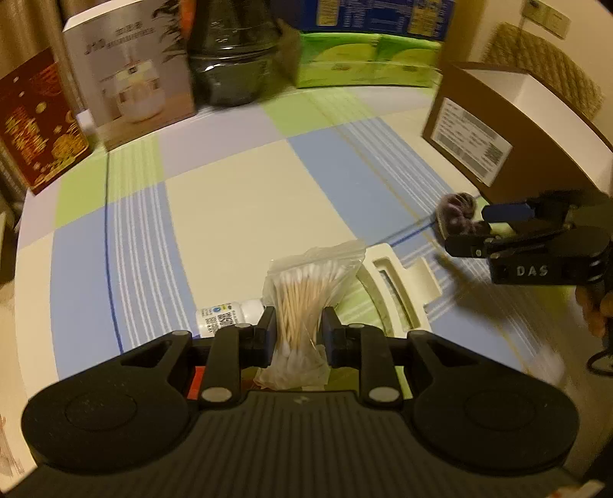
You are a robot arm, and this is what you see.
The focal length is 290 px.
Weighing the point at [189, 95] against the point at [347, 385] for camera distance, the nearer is the point at [347, 385].
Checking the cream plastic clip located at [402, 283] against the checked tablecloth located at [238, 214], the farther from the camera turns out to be the checked tablecloth.
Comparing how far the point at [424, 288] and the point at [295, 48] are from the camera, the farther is the point at [295, 48].
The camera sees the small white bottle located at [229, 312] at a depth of eighteen centimetres.
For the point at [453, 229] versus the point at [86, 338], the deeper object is the point at [453, 229].
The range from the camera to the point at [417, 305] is nineteen centimetres.
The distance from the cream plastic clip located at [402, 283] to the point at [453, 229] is eight centimetres.
